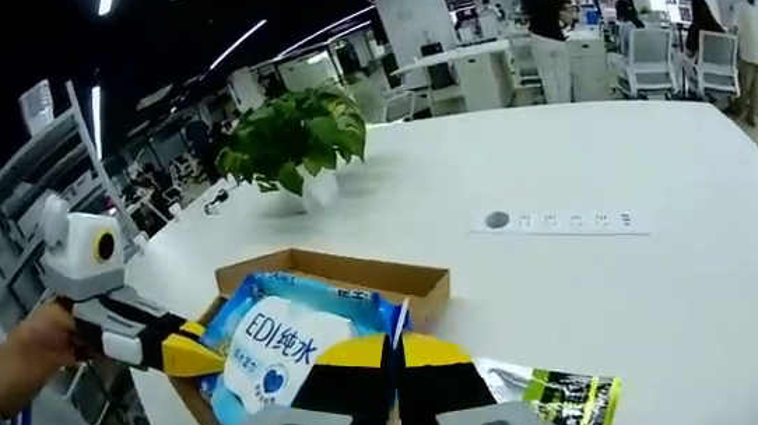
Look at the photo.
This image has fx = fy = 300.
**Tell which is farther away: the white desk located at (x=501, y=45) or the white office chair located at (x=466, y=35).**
the white office chair

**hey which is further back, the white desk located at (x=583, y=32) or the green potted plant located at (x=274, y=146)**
the white desk

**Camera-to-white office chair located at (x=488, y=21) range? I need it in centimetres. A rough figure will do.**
433cm

